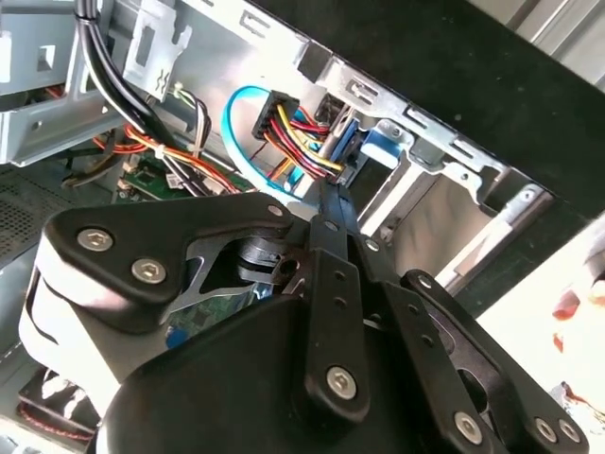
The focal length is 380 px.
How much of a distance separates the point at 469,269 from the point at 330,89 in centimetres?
10.0

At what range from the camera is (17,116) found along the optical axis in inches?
7.65

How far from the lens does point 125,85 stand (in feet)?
0.700

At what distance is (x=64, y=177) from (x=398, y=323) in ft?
1.262

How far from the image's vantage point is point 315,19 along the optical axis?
12.8 centimetres

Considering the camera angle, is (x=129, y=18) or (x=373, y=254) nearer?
(x=373, y=254)

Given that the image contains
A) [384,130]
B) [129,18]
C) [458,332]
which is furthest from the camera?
[129,18]

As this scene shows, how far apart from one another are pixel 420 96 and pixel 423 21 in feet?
0.080

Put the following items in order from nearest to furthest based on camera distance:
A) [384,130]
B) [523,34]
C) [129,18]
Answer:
[384,130] < [523,34] < [129,18]

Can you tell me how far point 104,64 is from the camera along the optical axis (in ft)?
0.651

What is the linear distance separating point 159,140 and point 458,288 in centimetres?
20.1

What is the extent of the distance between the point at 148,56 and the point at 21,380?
31.4 cm

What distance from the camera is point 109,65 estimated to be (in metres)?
0.200

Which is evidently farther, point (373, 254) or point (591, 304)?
point (591, 304)

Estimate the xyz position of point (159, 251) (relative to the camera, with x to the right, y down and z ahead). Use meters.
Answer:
(-0.031, 0.006, 0.081)

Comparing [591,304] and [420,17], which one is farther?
[591,304]

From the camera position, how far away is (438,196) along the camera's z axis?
0.967 feet

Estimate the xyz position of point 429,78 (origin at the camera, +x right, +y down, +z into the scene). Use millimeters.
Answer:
(45, -52, 131)

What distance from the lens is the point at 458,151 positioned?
146 millimetres

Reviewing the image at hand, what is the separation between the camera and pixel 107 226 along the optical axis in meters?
0.080

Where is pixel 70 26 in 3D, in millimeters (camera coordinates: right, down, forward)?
(-162, -139, 259)

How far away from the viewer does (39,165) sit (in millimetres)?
363

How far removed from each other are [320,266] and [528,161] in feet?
0.313
